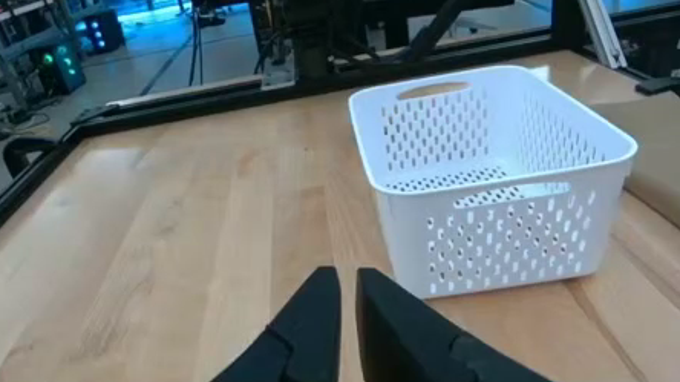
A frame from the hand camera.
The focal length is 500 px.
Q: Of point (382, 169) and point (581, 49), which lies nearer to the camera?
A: Point (382, 169)
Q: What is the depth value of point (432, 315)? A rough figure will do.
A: 0.08 m
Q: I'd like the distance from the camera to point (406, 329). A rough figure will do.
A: 0.08 m
